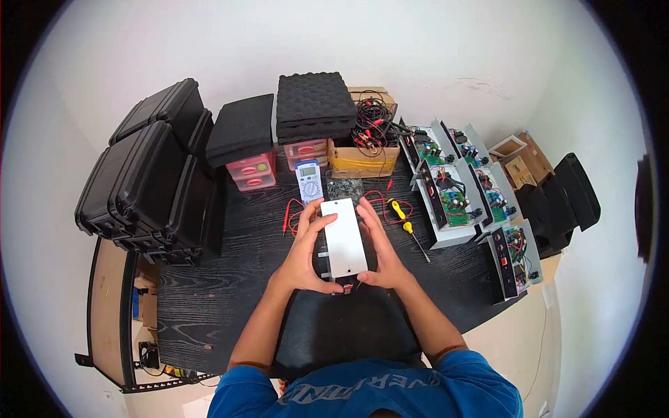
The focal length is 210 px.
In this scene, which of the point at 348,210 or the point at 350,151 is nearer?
the point at 348,210

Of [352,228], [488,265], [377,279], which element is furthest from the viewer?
[488,265]

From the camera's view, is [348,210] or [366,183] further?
[366,183]

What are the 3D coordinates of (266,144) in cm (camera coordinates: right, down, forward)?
(-15.4, -16.7, 52.2)

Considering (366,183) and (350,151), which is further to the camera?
(366,183)

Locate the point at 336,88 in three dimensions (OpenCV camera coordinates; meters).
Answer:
(0.031, -0.343, 0.539)

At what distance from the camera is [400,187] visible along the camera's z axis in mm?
662

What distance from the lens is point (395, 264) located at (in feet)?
1.212

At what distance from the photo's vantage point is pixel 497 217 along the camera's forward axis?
514mm

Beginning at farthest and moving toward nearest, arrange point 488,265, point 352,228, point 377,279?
point 488,265
point 352,228
point 377,279

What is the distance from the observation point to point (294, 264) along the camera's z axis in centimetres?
36.8

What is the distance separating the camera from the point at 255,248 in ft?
1.878

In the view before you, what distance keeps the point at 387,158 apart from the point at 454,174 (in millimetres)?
232

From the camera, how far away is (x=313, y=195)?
601mm

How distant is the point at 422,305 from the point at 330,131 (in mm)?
476

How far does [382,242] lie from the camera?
1.206ft

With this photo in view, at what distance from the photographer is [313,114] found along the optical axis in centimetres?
47.2

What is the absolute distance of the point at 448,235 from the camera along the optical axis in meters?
0.492

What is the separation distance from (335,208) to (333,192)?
0.878 feet

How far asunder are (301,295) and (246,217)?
0.288m

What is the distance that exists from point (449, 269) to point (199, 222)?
26.61 inches

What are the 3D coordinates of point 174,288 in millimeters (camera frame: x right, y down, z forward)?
(-465, 244, 502)

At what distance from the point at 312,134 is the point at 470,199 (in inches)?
19.60
